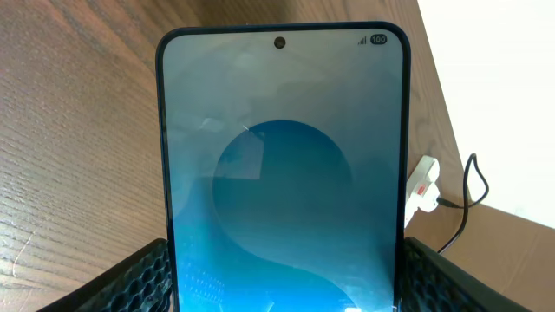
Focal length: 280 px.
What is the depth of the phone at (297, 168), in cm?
8.5
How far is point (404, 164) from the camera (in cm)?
8.4
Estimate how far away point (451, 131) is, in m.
0.648
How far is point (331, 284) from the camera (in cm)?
9.2
